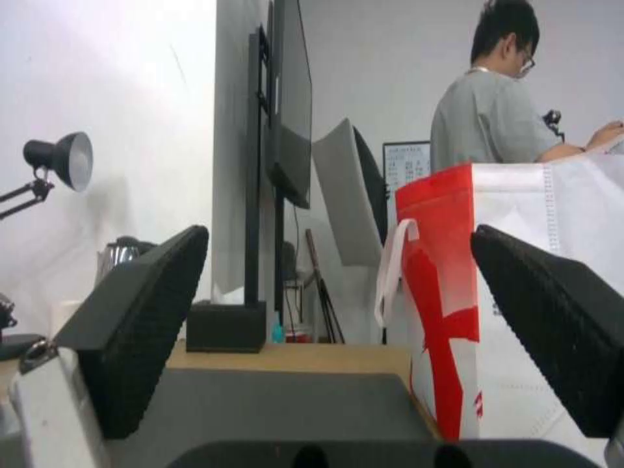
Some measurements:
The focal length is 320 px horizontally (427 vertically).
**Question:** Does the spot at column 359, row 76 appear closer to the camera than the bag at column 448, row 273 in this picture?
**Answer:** No

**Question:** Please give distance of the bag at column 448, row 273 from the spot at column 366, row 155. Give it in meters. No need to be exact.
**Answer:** Approximately 1.59 m

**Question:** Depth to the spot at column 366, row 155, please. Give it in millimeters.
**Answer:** Approximately 1922 mm

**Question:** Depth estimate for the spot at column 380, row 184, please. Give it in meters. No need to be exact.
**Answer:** Approximately 2.05 m

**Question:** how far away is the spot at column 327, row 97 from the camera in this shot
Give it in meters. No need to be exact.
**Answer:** Approximately 3.19 m

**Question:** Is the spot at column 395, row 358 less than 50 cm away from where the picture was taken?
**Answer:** No

